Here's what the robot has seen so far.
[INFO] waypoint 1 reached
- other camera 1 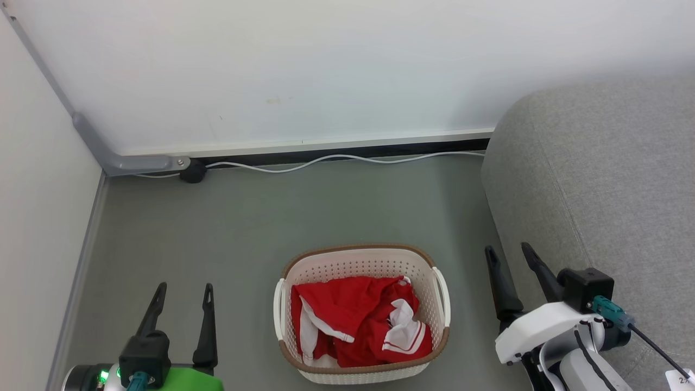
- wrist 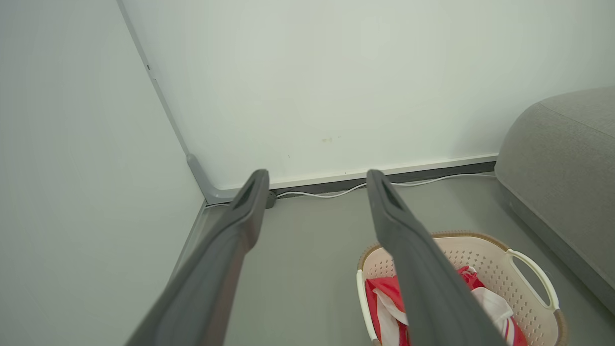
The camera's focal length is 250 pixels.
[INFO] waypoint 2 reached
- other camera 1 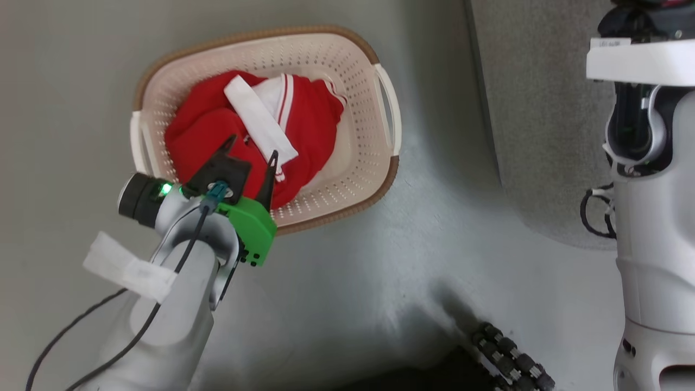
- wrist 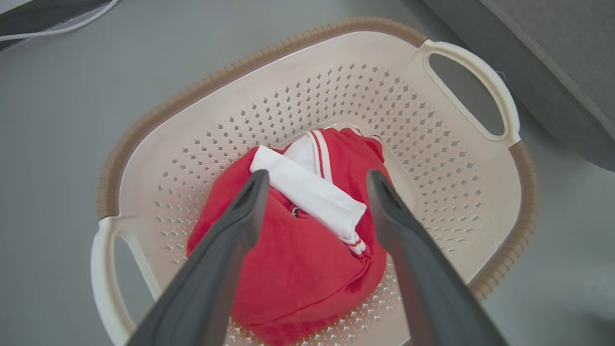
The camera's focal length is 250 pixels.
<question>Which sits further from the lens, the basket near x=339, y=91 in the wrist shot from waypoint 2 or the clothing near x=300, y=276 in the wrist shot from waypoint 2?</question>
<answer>the basket</answer>
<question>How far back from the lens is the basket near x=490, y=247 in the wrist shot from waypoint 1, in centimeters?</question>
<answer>42.9 cm</answer>
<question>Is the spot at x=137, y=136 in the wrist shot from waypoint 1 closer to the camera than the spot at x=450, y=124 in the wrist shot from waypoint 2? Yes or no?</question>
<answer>no</answer>
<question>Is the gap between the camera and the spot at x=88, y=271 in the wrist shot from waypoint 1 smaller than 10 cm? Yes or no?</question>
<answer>no</answer>
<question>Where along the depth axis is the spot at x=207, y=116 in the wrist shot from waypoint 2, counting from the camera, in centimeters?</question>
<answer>18.9 cm</answer>
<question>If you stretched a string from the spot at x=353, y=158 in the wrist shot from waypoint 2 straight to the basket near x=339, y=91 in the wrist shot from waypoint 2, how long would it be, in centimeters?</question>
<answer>7.7 cm</answer>
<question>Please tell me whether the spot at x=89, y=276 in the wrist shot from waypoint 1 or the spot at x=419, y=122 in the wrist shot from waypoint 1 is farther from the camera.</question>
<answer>the spot at x=419, y=122 in the wrist shot from waypoint 1</answer>
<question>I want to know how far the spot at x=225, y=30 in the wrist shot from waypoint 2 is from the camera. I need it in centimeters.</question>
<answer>33.0 cm</answer>
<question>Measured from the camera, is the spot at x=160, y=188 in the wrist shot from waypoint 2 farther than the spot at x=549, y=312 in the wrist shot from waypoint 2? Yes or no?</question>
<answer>no</answer>
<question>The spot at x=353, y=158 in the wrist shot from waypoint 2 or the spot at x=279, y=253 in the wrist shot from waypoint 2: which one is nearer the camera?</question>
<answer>the spot at x=279, y=253 in the wrist shot from waypoint 2</answer>
